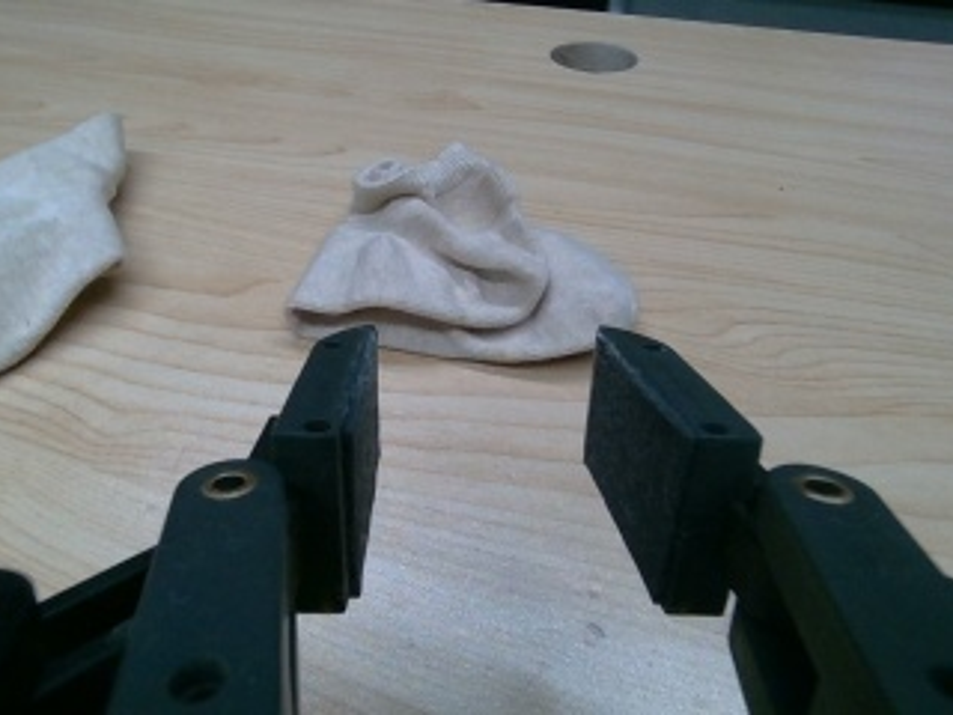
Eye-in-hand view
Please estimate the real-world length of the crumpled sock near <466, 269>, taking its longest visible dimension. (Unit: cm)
9.5 cm
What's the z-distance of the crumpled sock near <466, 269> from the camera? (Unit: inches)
7.8 in
